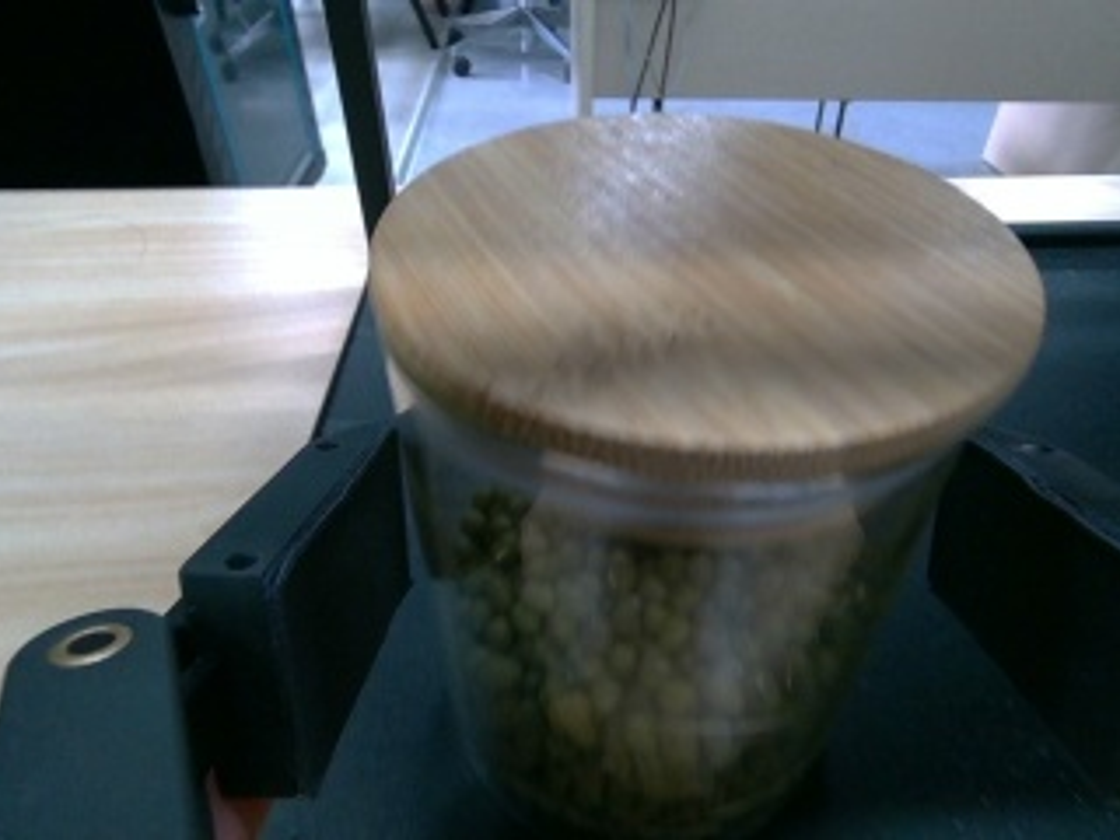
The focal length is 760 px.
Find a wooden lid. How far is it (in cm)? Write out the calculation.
Pixel: (701, 299)
Opposite edges: (376, 297), (1041, 297)
Span in pixels = 1041 - 376 = 665 px
True span ≈ 5.5 cm
Distance from the camera = focal length · true span / span in pixels = 760 · 5.5 / 665 = 6.3 cm
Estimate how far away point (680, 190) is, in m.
0.074
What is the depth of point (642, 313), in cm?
5.8
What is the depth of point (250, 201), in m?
0.305
